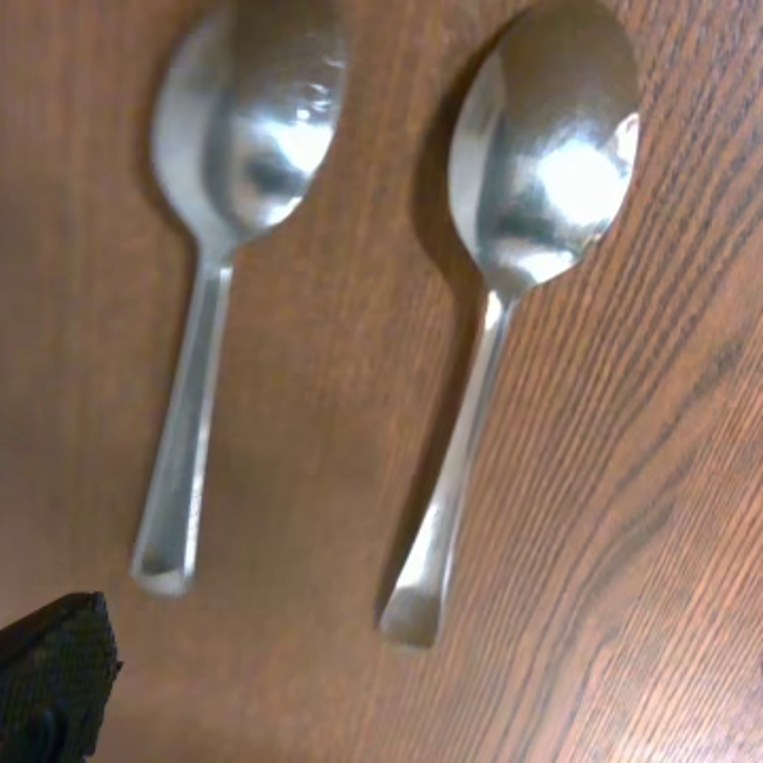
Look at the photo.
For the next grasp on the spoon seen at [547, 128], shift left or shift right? right
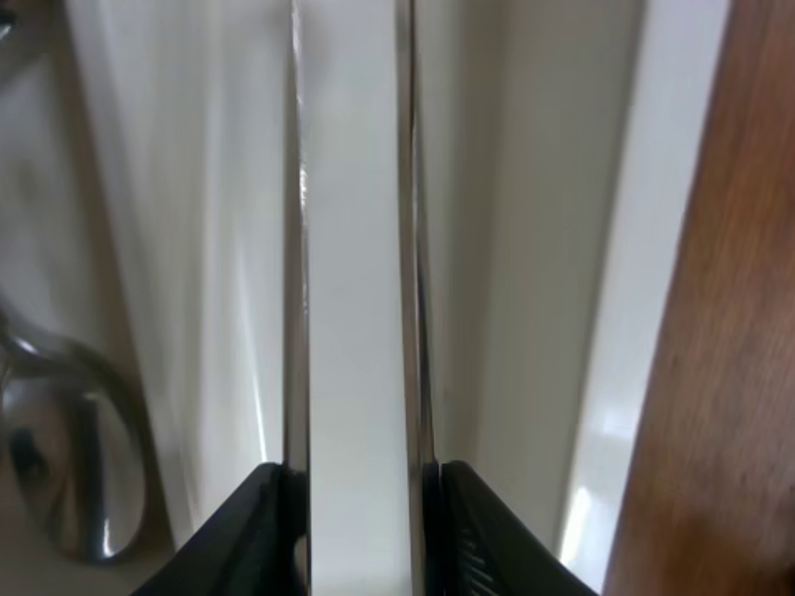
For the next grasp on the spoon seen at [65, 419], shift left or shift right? left
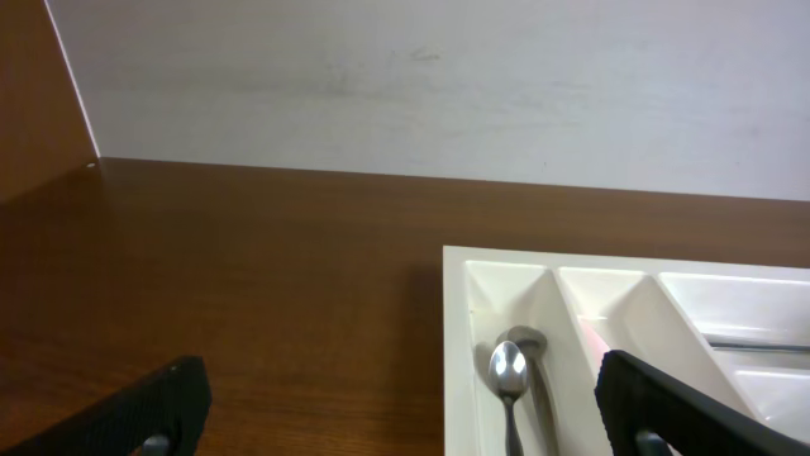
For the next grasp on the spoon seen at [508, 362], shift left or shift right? right
